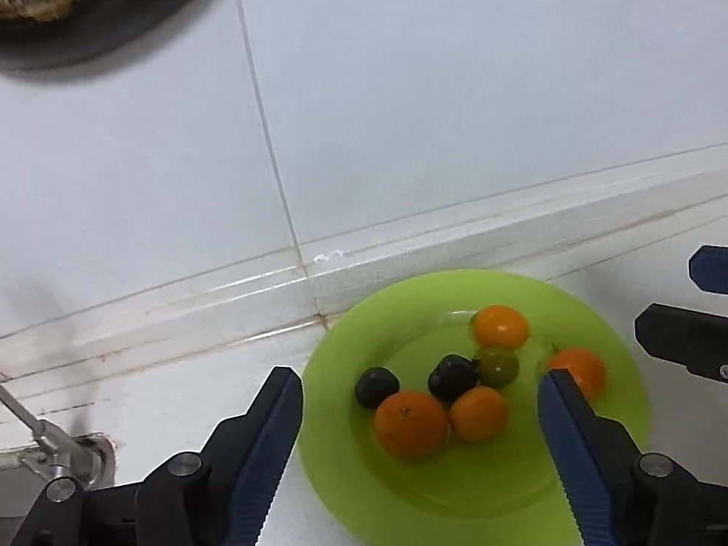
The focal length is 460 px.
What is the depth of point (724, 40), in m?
0.322
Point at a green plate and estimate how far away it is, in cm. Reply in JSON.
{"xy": [476, 507], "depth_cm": 22.4}
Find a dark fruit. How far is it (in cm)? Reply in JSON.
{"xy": [378, 383], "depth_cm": 26.6}
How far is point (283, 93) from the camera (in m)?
0.244
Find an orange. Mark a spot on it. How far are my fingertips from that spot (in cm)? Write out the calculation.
Where the fingertips would meet: pixel (419, 378), depth ≈ 13.1 cm
Orange: pixel (410, 420), depth ≈ 23.9 cm
Forward = object depth − fingertip depth = 23.9 − 13.1 = 10.8 cm
Right of the fingertips ≈ -0.5 cm
Down from the fingertips ≈ 5.3 cm
Total distance = √(forward² + right² + down²) = √(10.8² + (-0.5)² + 5.3²) = 12.0 cm
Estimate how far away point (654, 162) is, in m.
0.388
